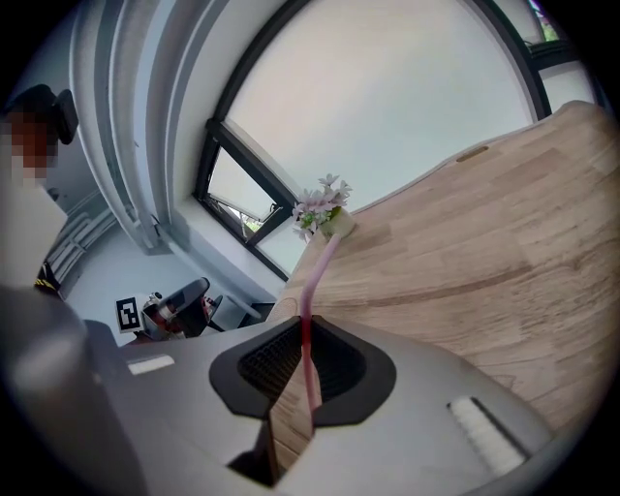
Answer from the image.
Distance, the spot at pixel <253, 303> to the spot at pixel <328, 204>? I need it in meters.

About 2.340 m apart.

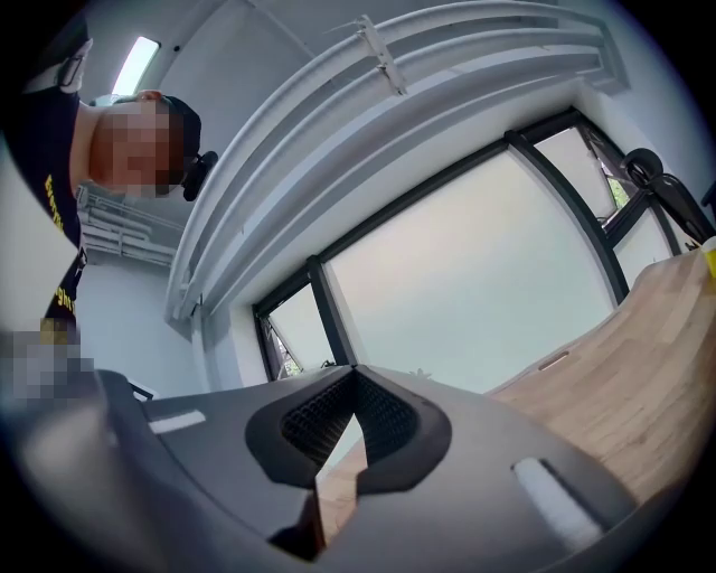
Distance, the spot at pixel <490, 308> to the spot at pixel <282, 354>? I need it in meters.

About 1.779 m apart.

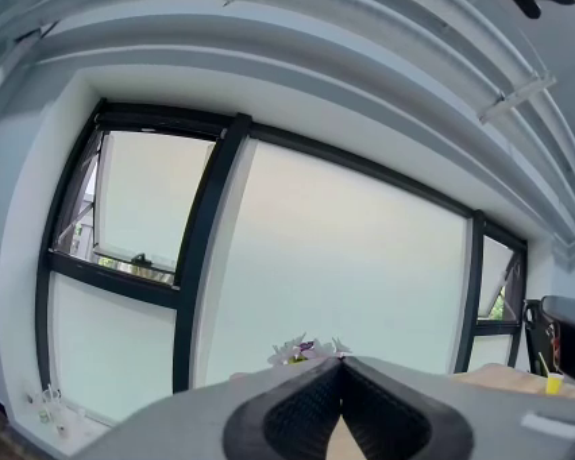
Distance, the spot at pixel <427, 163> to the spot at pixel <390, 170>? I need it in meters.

About 0.216 m apart.

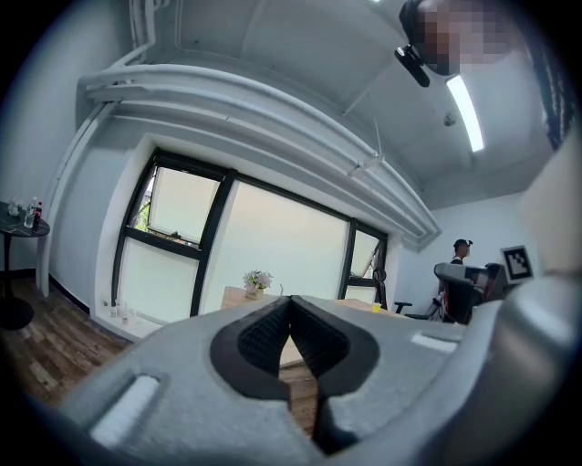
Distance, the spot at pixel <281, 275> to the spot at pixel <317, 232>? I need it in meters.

About 0.682 m apart.

